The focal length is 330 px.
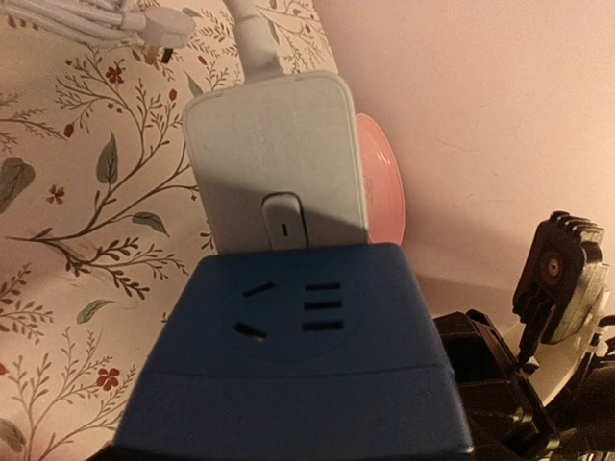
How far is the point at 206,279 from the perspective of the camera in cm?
7.8

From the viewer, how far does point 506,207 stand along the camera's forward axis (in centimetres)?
46.2

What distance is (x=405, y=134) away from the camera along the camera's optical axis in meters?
0.504

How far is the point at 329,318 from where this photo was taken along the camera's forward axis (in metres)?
0.061

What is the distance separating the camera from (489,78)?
40.6 cm

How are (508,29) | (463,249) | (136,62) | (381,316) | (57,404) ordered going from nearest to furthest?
(381,316)
(57,404)
(136,62)
(508,29)
(463,249)

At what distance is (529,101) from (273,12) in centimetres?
38.4

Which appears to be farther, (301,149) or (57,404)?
(57,404)

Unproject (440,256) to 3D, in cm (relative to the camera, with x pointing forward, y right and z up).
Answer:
(54.6, 24.1, -5.5)

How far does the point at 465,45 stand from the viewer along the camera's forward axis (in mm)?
406

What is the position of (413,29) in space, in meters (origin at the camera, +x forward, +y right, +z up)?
(0.433, 0.172, 0.310)

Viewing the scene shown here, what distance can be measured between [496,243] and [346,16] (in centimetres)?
45.8

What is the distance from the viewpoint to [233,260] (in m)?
0.086

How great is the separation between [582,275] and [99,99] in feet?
0.848

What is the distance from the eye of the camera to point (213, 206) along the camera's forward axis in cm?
8.5

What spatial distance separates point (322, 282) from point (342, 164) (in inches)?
1.13

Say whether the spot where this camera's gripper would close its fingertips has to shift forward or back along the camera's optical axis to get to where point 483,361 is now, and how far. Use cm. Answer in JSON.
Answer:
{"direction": "forward", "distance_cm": 4.2}

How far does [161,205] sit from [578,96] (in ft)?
1.798

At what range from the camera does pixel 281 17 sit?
1.139 ft

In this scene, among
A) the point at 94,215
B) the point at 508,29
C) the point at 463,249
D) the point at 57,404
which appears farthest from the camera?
the point at 463,249

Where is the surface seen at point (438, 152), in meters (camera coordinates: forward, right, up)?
(0.488, 0.215, 0.119)

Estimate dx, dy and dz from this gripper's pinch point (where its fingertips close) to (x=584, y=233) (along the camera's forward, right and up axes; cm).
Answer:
(0.2, 10.9, 4.9)

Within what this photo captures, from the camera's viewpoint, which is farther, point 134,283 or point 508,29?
point 508,29

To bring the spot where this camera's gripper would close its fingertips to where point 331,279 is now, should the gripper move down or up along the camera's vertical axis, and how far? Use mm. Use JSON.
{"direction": "up", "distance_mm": 40}

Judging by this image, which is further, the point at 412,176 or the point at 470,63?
the point at 412,176

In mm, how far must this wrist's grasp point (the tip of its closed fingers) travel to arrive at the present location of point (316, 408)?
58

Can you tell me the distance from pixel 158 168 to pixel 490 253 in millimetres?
518
